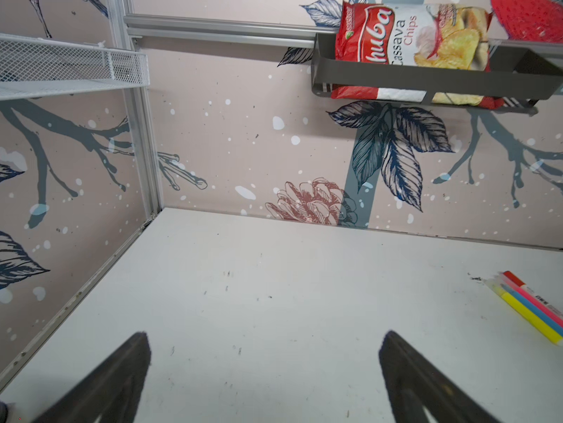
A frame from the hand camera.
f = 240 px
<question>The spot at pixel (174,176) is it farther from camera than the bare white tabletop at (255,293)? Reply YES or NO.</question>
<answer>YES</answer>
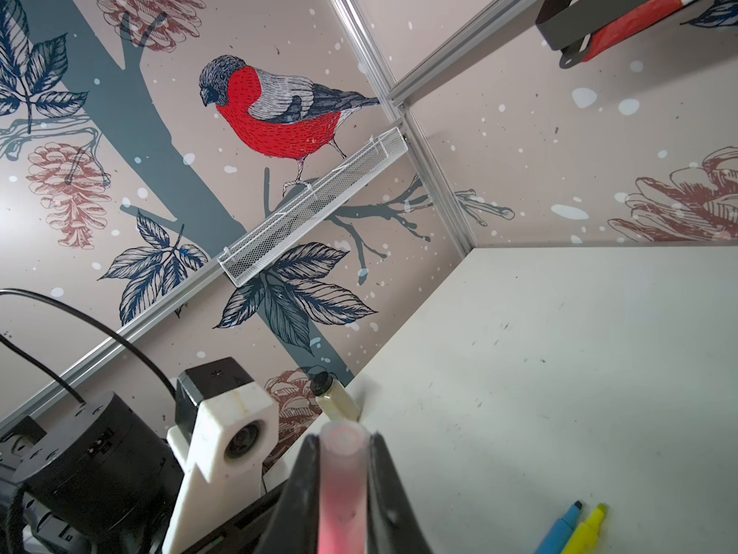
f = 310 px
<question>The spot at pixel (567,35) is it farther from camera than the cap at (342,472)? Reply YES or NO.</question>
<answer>YES</answer>
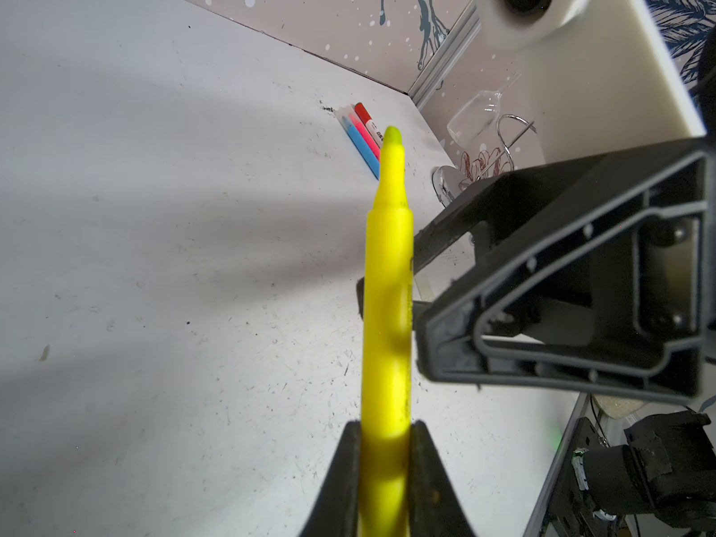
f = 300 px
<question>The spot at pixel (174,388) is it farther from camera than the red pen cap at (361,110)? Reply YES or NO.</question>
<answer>NO</answer>
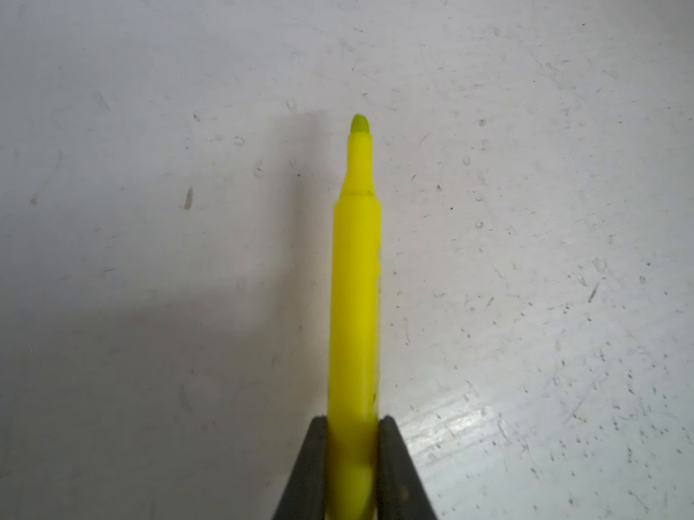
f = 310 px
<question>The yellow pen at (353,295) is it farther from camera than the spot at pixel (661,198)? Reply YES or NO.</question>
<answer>NO</answer>
